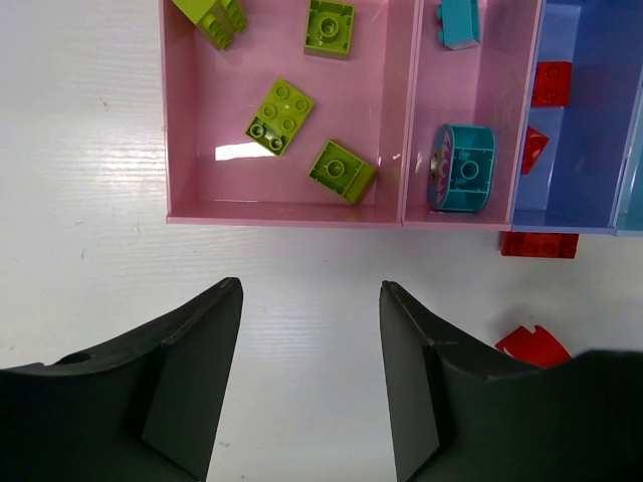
fingertip advance needed to reach the wide pink bin at 374,94 = 20 centimeters
the periwinkle bin at 568,195 lateral offset from jaws = Right by 20 centimeters
gripper lateral delta to the wide pink bin at 374,94 = Right by 4 centimeters
fingers to the periwinkle bin at 568,195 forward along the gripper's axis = 15 centimeters
